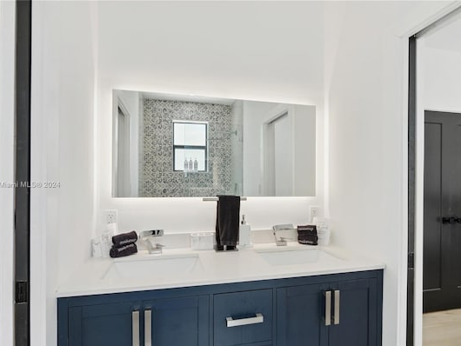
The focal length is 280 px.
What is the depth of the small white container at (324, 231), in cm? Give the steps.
Edges: (322, 217), (324, 245)
Real span: about 21.0 cm
Apparent span = sqrt((324 - 322)^2 + (245 - 217)^2) = 28 px
Depth = focal length * real span / apparent span = 280 * 21.0 / 28 = 210.0 cm
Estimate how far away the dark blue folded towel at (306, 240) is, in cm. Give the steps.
Edges: (297, 240), (317, 240)
Real span: about 14.9 cm
Apparent span = 317 - 297 = 20 px
Depth = focal length * real span / apparent span = 280 * 14.9 / 20 = 208.6 cm
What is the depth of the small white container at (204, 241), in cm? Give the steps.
Edges: (190, 241), (215, 241)
Real span: about 17.1 cm
Apparent span = 215 - 190 = 25 px
Depth = focal length * real span / apparent span = 280 * 17.1 / 25 = 191.5 cm
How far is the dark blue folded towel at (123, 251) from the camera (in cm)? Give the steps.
Edges: (109, 252), (137, 248)
Real span: about 17.4 cm
Apparent span = sqrt((137 - 109)^2 + (252 - 248)^2) = 28 px
Depth = focal length * real span / apparent span = 280 * 17.4 / 28 = 174.0 cm
